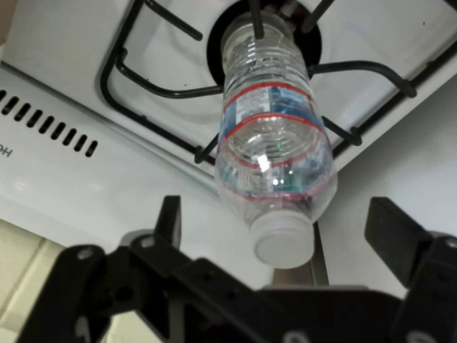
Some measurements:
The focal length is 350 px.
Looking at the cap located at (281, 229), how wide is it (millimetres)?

26 mm

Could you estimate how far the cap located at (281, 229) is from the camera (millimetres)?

148 mm

